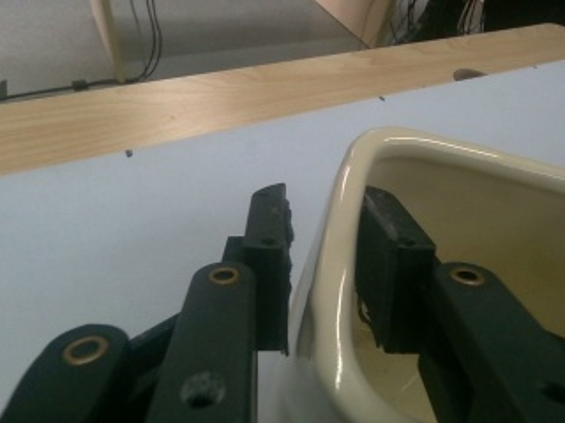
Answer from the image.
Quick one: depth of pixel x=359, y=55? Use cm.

40.1cm

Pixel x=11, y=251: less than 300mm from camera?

yes

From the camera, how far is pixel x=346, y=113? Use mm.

295mm

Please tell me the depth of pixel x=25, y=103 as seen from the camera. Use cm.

28.8cm

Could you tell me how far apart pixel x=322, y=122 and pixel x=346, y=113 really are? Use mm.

25mm

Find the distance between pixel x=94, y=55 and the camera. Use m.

1.615m

